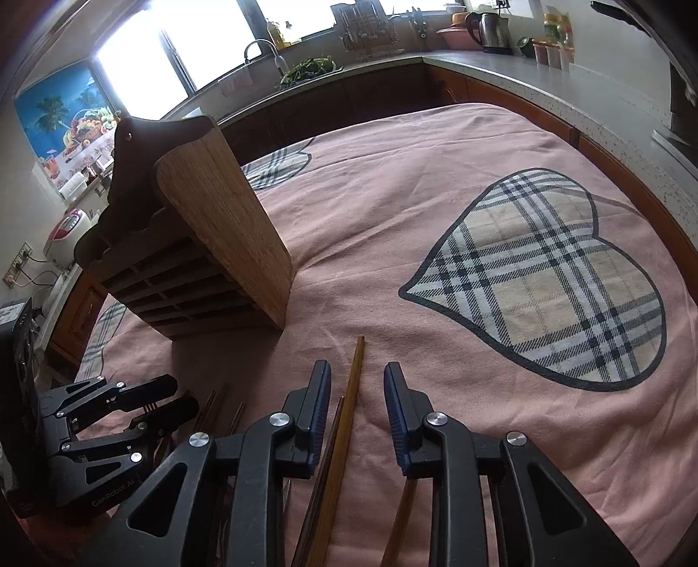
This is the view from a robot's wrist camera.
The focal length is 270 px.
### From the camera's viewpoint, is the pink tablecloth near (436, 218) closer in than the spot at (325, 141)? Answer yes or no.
yes

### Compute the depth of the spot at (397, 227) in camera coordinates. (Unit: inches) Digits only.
8.3

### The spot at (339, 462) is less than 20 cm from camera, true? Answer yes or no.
yes

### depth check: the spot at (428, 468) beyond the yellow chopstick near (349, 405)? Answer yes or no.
no

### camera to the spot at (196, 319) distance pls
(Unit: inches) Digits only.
7.2

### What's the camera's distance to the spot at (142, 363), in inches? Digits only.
8.4

